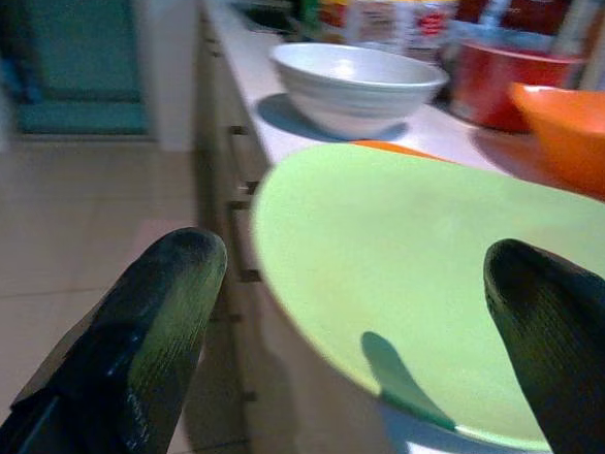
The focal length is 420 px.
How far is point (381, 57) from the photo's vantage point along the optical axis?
431 mm

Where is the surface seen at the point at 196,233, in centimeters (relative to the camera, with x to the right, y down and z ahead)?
(-2.4, 0.2, 9.7)

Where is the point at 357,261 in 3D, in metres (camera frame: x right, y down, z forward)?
(0.025, 0.016, 0.191)

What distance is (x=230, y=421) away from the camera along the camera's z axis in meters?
0.93

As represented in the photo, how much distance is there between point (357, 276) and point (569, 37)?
1.641ft

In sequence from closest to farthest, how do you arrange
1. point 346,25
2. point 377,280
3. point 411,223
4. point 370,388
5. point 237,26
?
point 370,388 → point 377,280 → point 411,223 → point 346,25 → point 237,26

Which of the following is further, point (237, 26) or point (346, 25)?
point (237, 26)

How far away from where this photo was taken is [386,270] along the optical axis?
0.623 feet

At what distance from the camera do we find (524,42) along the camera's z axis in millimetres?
499

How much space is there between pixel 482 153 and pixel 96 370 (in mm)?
405

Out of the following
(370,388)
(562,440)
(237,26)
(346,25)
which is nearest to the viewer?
(562,440)

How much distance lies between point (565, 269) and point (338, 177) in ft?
0.56

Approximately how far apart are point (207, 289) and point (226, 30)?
0.82 meters

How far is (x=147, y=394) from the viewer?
64 mm

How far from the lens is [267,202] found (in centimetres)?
19.9

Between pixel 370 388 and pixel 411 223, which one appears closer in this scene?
pixel 370 388

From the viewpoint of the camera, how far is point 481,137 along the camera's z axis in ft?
1.43

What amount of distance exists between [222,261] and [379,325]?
0.07m

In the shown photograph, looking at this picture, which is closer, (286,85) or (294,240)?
(294,240)

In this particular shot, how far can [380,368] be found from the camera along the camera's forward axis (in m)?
0.13

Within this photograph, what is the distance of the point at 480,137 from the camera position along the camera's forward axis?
17.11 inches

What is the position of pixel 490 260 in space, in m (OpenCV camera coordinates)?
(0.045, 0.008, 0.099)

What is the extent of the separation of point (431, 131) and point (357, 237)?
0.893ft
